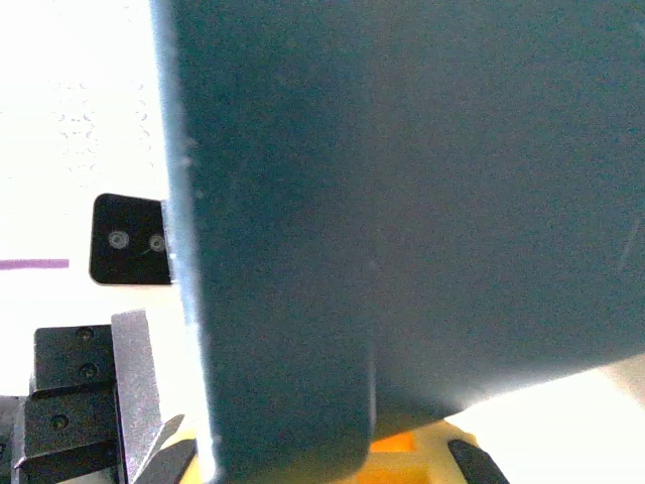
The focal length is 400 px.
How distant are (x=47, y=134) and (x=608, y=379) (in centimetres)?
82.7

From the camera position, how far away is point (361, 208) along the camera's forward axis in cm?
5.4

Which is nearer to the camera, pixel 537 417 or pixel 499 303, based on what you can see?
pixel 499 303

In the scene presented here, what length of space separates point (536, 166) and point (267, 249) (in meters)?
0.04

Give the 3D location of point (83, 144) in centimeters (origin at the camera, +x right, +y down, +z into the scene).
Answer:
(-42.2, -17.9, 69.2)

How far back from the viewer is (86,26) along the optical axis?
2.119 feet

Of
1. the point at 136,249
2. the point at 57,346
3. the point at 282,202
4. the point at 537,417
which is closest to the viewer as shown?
the point at 282,202

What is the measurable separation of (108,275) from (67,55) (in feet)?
2.32

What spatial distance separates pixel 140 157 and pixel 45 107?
0.559ft

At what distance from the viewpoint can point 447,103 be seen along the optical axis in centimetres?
5.4

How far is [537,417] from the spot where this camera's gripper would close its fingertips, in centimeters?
5.2

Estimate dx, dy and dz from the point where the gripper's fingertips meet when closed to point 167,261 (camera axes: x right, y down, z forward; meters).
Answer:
(-0.076, -0.028, 0.099)

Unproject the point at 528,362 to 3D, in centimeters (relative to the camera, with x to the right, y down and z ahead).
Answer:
(3.6, 2.0, 6.8)

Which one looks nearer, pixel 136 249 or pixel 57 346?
pixel 57 346

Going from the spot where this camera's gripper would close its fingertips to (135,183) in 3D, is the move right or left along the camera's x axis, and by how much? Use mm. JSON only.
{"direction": "left", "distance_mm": 340}

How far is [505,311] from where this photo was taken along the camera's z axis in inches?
2.53

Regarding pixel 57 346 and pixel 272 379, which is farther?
pixel 57 346

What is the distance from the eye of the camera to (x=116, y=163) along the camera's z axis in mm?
707

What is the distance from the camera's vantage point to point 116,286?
179 millimetres

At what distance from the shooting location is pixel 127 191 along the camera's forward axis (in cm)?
71.0

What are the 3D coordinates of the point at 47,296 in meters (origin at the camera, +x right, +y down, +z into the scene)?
(-0.455, 0.084, 0.649)

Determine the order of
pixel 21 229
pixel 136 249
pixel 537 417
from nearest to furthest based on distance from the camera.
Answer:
pixel 537 417 → pixel 136 249 → pixel 21 229

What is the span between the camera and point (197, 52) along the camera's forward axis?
0.04 metres

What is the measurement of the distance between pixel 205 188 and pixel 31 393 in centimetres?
13.5

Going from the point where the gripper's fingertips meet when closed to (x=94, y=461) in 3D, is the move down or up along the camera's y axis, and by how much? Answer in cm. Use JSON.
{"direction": "down", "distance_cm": 4.5}

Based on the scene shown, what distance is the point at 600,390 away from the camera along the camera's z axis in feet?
0.26

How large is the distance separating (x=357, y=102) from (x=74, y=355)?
0.477 feet
